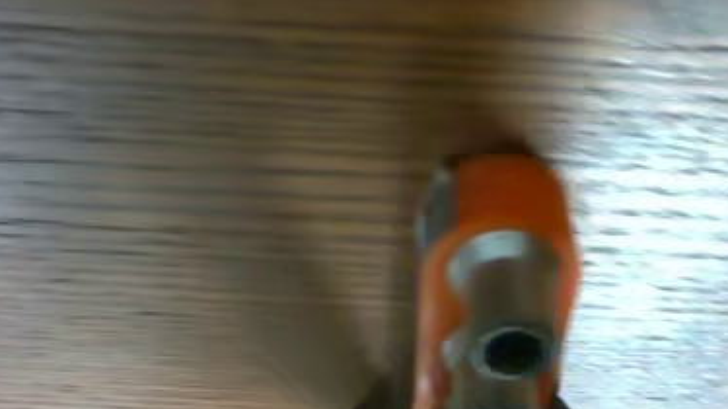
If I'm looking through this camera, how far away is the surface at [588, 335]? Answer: approx. 8.3 centimeters
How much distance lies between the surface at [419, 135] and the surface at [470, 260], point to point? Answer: approx. 1.5 centimeters
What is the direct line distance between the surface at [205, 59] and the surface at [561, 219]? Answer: approx. 3.8 centimeters
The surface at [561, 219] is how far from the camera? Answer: approx. 6.1 centimeters
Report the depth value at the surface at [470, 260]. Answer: approx. 6.0 centimeters
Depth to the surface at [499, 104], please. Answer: approx. 6.3 centimeters
